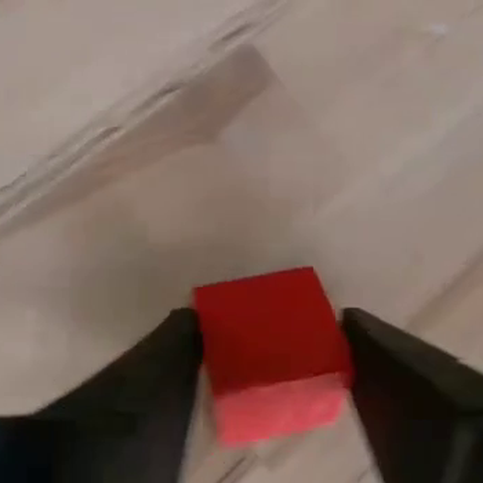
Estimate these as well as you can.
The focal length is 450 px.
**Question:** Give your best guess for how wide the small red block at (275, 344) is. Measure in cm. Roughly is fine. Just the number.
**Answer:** 3

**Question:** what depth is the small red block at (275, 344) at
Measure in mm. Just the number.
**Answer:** 95

